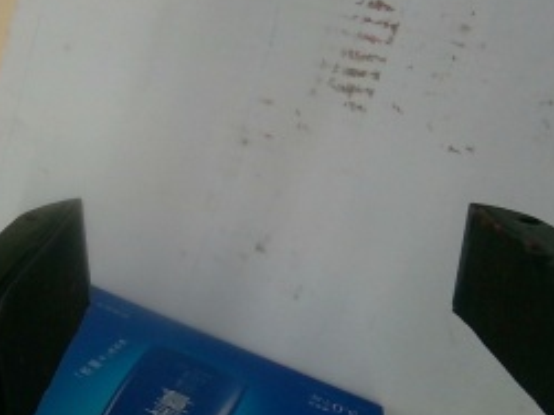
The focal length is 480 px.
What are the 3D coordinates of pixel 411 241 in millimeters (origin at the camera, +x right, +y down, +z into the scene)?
(88, 22, 331)

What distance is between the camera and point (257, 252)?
34.1cm

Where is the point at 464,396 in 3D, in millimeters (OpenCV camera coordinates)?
(124, 126, 337)

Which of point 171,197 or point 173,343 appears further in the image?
point 171,197

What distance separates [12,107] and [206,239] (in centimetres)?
18.6

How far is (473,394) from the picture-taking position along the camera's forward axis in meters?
0.337

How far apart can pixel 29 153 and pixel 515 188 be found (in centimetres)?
34.5

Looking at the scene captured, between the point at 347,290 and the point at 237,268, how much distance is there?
0.256ft

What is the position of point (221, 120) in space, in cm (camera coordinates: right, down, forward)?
(-4.0, -6.2, 33.6)

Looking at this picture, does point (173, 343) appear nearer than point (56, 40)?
Yes

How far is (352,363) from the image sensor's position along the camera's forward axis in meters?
0.343

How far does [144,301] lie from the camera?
0.353m

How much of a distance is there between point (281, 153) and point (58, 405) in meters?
0.205

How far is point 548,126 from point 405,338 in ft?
0.536

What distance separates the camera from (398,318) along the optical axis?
337 mm

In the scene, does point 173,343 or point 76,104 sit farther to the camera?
point 76,104

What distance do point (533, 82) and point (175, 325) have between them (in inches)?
11.27

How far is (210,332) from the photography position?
0.351 metres

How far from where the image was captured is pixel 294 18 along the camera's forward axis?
1.065 ft

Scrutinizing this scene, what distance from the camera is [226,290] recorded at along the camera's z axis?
0.346 m

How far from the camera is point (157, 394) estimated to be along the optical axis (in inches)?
9.98
